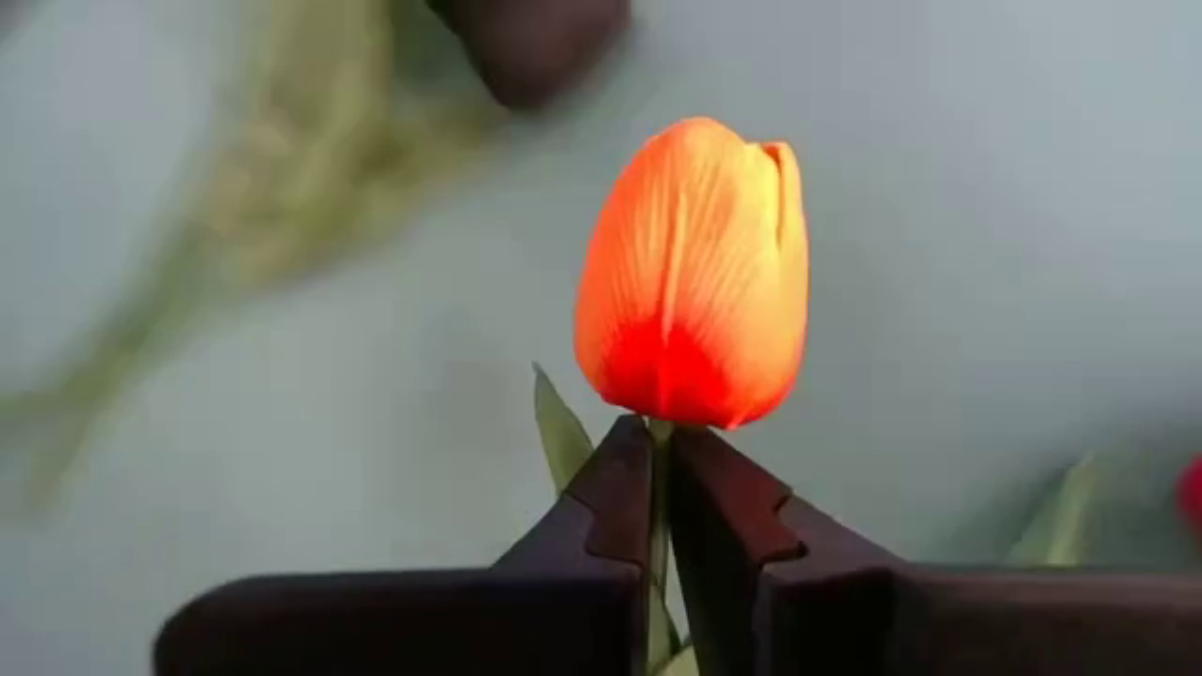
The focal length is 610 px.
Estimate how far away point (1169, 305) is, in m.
0.129
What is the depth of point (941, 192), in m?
0.144
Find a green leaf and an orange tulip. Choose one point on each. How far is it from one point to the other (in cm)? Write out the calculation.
Green leaf: pixel (560, 430), depth ≈ 17.1 cm
Orange tulip: pixel (695, 284), depth ≈ 8.7 cm
Gap in the image plane ≈ 4.3 cm
Depth gap = 17.1 - 8.7 = 8.4 cm
Distance = √(gap in the image plane² + depth gap²) = √(4.3² + 8.4²) = 9.4 cm
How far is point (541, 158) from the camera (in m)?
0.178
